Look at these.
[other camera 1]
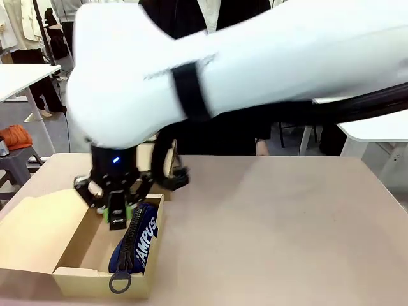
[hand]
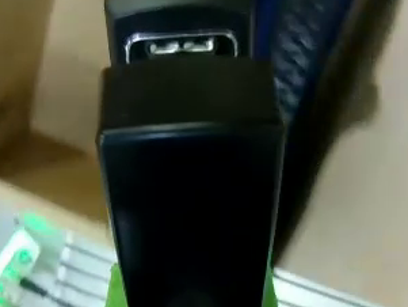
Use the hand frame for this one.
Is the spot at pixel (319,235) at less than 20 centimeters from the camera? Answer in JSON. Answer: {"value": false}
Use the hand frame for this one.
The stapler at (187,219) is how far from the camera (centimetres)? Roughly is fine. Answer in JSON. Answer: {"value_cm": 9}
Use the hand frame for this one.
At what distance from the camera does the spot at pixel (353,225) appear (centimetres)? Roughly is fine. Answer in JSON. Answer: {"value_cm": 33}
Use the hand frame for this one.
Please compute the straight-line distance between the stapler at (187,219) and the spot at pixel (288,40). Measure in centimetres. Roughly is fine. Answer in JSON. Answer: {"value_cm": 12}
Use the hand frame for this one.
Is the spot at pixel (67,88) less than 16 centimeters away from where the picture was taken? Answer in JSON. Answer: {"value": false}
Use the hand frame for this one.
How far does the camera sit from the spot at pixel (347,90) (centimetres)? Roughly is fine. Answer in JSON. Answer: {"value_cm": 30}
